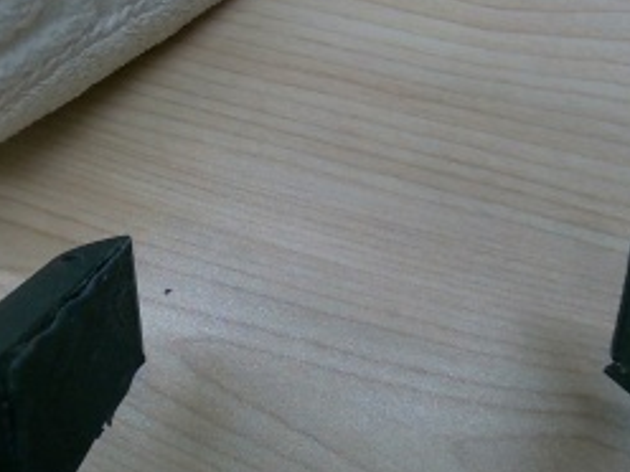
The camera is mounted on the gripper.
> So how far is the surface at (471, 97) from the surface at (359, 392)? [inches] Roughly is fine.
3 in
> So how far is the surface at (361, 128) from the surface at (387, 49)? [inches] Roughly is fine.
1 in
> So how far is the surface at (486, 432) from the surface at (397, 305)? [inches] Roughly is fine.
1 in
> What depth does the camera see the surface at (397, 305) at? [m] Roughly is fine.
0.11 m
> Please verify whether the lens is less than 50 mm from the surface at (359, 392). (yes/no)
No
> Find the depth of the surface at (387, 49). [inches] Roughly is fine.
6 in
